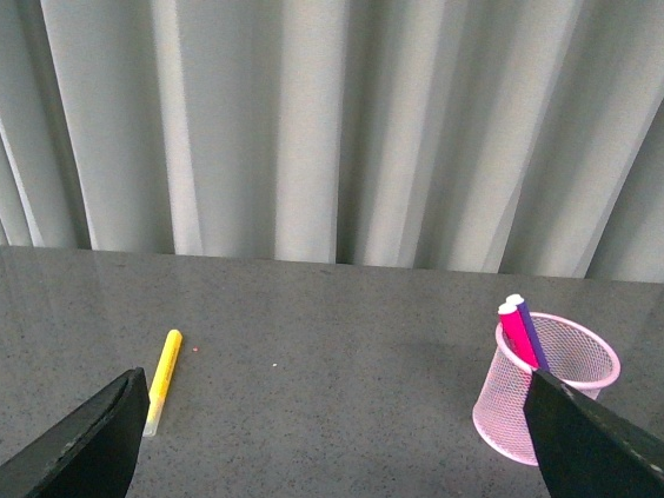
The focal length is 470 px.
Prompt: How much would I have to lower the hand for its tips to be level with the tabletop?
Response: 24.6 cm

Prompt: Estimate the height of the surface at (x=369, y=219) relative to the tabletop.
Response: 7.0 cm

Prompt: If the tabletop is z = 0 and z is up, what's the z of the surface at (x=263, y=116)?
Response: 19.6 cm

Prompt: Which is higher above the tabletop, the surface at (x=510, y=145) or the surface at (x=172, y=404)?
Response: The surface at (x=510, y=145)

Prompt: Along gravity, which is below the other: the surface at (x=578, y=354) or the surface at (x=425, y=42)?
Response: The surface at (x=578, y=354)

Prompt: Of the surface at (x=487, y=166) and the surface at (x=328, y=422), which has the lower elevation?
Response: The surface at (x=328, y=422)

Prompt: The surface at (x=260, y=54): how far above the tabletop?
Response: 26.8 cm

